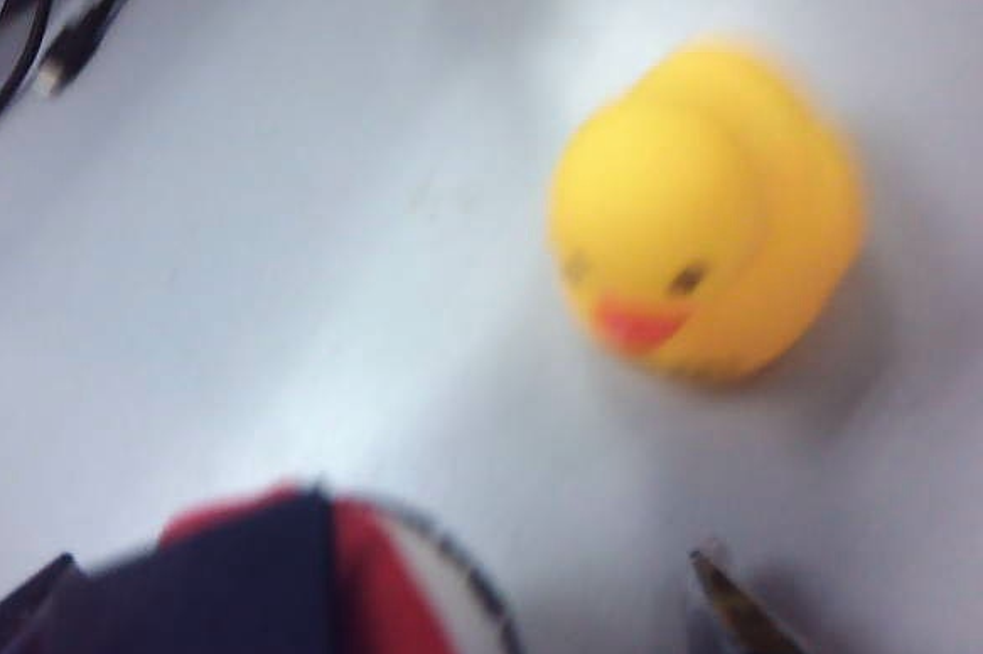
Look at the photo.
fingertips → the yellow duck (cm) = 5.8
